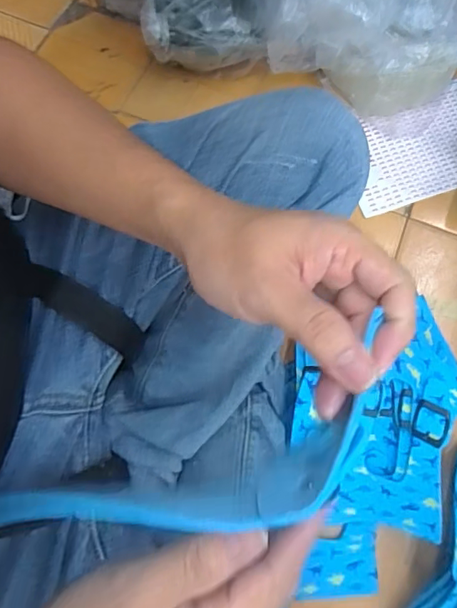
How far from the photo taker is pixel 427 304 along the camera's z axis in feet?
1.79

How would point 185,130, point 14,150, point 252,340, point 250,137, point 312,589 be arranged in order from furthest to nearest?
point 312,589 → point 252,340 → point 185,130 → point 250,137 → point 14,150

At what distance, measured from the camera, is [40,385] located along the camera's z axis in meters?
0.41

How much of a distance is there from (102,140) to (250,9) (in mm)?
394

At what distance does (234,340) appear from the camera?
17.63 inches

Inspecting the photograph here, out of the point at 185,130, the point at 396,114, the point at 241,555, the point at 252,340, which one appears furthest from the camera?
the point at 396,114

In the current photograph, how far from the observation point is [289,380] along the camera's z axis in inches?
21.64

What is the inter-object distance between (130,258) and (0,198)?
12.6 centimetres

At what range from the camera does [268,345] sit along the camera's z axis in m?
0.45

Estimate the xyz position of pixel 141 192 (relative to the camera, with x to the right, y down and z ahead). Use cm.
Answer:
(-4.6, -6.3, 26.0)

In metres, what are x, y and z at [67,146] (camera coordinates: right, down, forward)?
(-0.090, -0.091, 0.271)

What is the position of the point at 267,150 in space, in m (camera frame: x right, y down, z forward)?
(0.029, -0.119, 0.353)

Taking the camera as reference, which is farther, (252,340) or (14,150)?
(252,340)

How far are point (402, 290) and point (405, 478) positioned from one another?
12.24 inches

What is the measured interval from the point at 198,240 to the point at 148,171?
0.187ft

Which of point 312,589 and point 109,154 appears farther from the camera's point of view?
point 312,589

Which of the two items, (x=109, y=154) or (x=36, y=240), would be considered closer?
(x=109, y=154)

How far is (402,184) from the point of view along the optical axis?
1.860 feet

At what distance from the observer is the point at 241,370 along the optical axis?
45.9 centimetres

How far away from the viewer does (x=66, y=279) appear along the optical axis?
40.4cm

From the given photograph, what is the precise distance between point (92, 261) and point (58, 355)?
71 mm

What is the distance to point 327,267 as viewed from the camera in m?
0.22

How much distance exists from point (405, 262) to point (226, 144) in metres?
0.30
